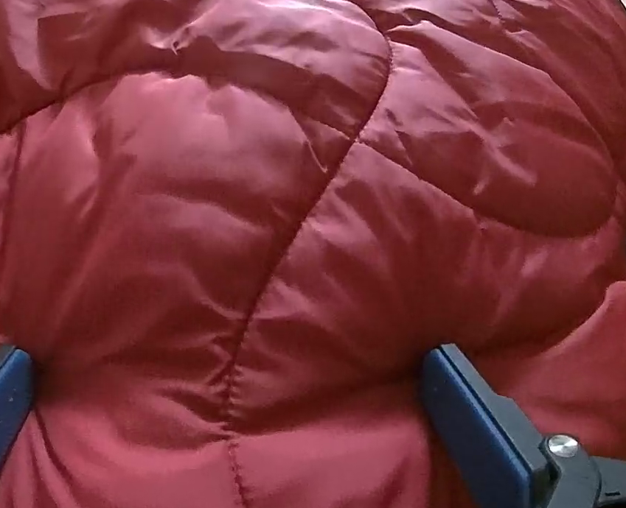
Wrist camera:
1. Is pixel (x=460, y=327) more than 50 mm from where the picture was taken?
Yes.
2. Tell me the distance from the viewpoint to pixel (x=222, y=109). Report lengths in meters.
Around 0.114 m.
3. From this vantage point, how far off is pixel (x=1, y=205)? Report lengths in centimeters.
Around 10.1 cm.
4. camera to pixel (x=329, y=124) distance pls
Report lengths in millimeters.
Around 119 mm.
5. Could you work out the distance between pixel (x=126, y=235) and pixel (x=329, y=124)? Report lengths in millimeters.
Around 60 mm.
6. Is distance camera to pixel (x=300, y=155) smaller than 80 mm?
No.
